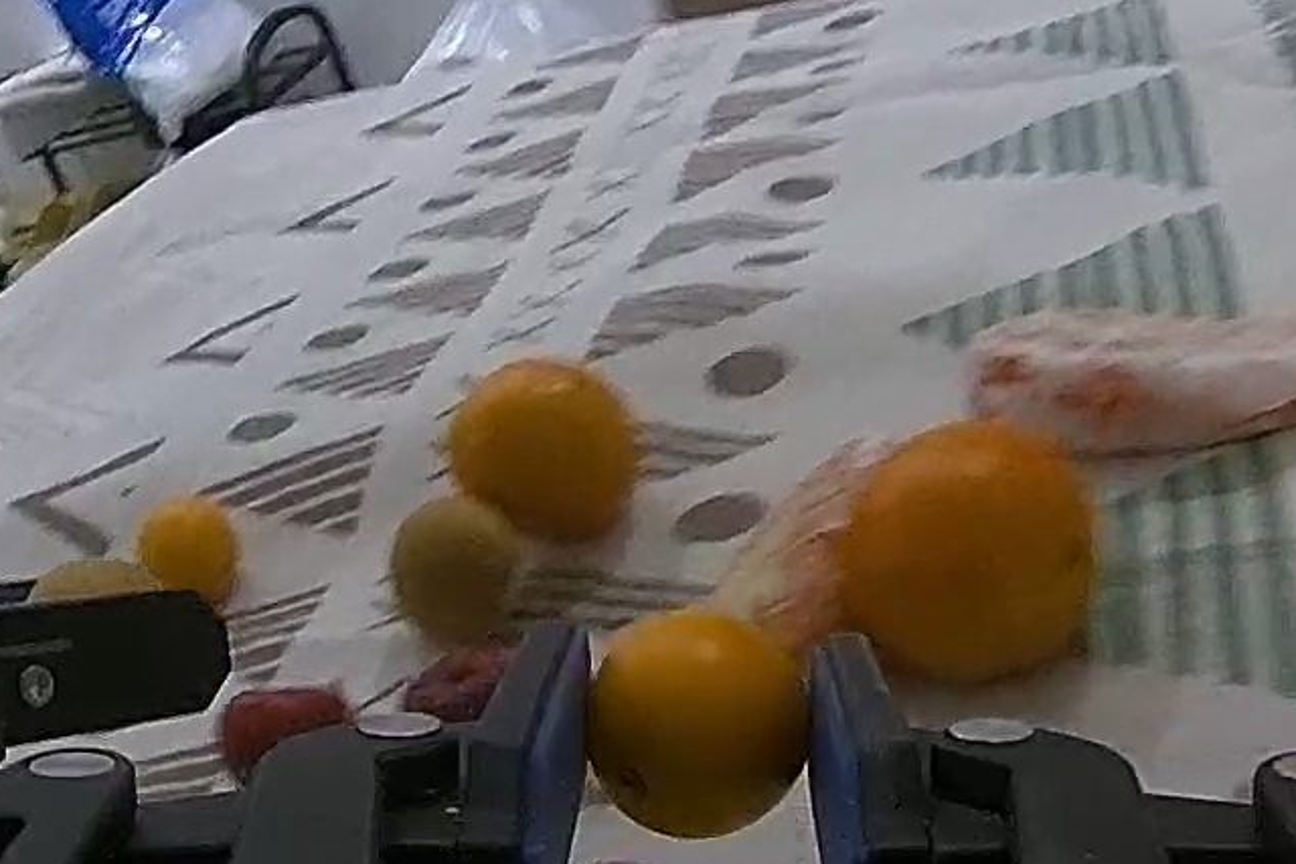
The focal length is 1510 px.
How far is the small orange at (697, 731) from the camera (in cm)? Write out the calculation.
Actual span ≈ 1.9 cm
Opposite edges: (697, 610), (697, 838)
Apparent span = 838 - 610 = 228 px
Distance from the camera = focal length · actual span / apparent span = 1510 · 1.9 / 228 = 12.6 cm
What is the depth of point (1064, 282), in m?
0.334
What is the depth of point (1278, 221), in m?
0.333
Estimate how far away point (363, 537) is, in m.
0.332
